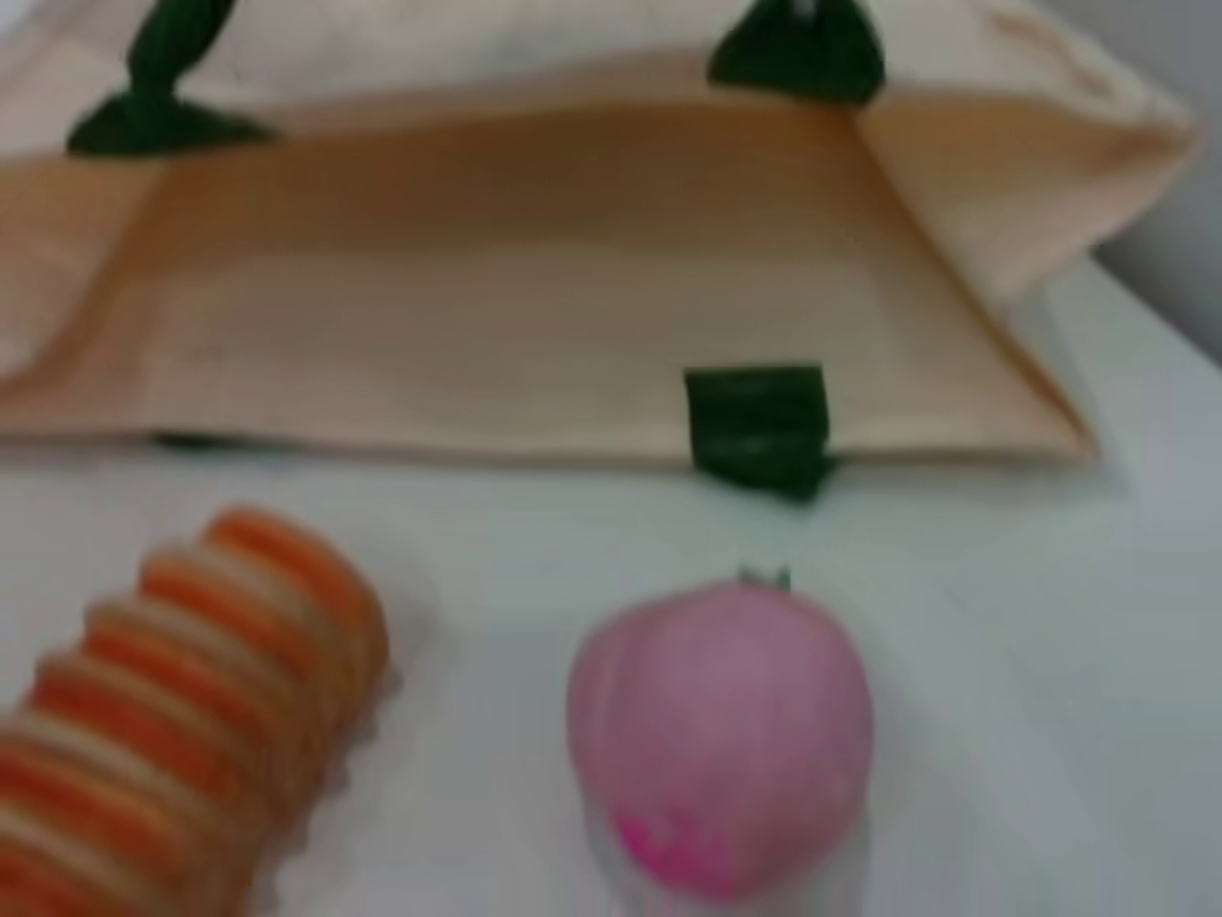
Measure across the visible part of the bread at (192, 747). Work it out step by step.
Physical size ≈ 5.8 cm
Edges: (47, 658), (301, 814)
Apparent size = √((301 - 47)² + (814 - 658)²) = 298 px
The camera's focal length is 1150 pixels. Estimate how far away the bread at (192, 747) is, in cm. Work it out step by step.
Distance from the camera = focal length · physical size / apparent size = 1150 · 5.8 / 298 = 22.4 cm
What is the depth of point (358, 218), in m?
0.36
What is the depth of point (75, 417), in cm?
30.4
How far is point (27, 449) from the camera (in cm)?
30.7
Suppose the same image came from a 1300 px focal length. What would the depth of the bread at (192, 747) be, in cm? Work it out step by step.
Distance from the camera = focal length · physical size / apparent size = 1300 · 5.8 / 298 = 25.3 cm
